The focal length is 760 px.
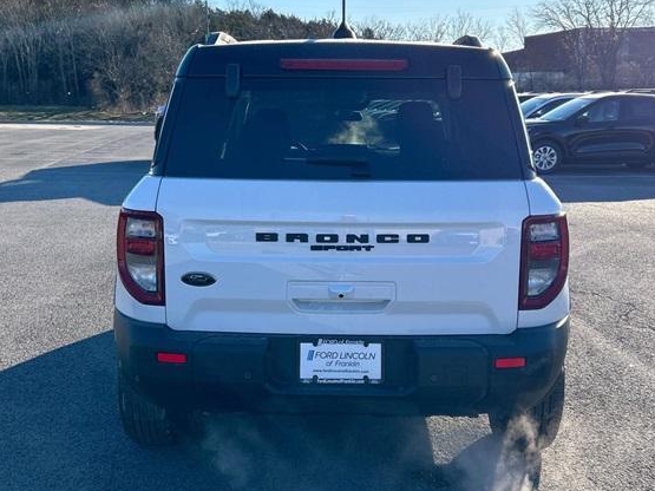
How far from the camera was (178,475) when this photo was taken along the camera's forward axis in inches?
143

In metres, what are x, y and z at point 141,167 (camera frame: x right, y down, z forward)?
(-4.16, -1.75, 16.97)

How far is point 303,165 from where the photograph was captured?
314 centimetres

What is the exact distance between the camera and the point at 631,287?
22.8ft

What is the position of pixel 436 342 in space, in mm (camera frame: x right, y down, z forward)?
(441, 395, 3072)

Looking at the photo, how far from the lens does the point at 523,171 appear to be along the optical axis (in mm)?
3154

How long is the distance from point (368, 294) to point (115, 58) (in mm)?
42548

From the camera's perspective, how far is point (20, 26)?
4561cm

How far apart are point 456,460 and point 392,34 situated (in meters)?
39.4

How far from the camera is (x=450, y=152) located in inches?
126

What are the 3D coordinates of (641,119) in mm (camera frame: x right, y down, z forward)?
(6526, -2613, 15657)

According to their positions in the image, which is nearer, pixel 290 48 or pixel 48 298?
pixel 290 48

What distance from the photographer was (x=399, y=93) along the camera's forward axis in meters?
3.34

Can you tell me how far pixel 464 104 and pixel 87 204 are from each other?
9.18m

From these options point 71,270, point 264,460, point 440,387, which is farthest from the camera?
point 71,270

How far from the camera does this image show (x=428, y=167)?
3162mm

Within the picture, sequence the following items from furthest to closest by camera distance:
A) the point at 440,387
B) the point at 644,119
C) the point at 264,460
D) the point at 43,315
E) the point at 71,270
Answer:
the point at 644,119
the point at 71,270
the point at 43,315
the point at 264,460
the point at 440,387

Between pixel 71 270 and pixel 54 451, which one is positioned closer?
pixel 54 451

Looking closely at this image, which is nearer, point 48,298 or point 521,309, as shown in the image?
point 521,309

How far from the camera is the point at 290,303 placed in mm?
3062

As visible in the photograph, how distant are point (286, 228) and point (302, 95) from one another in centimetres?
75

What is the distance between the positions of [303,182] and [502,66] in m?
1.05

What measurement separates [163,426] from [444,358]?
4.82 ft
